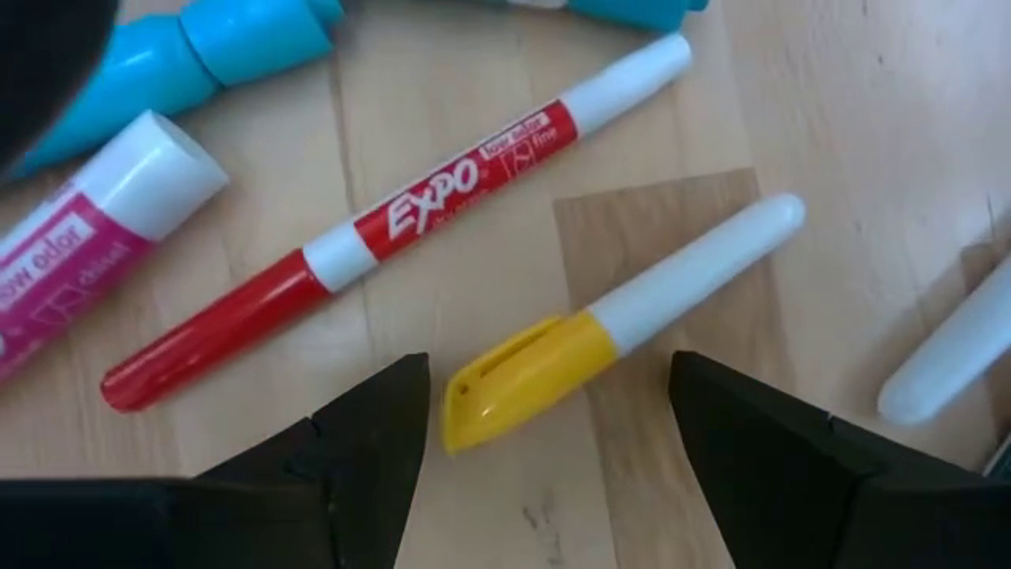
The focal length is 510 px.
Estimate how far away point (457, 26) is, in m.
0.112
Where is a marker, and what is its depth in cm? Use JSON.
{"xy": [321, 267], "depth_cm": 9.9}
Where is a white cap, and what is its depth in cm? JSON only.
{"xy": [152, 176], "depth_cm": 9.2}
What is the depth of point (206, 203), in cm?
10.8
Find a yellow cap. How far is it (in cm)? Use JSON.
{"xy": [517, 380], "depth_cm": 9.8}
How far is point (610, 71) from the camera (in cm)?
10.6
